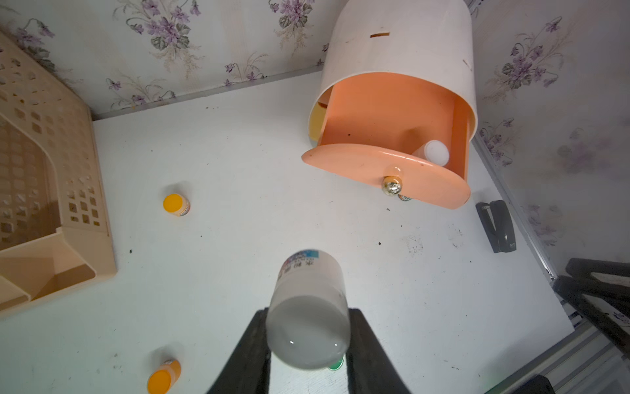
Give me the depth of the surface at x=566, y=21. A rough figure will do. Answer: The surface at x=566, y=21 sits about 42 cm away.
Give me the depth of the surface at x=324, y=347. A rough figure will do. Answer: The surface at x=324, y=347 sits about 8 cm away.
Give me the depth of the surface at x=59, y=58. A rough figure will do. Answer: The surface at x=59, y=58 sits about 34 cm away.
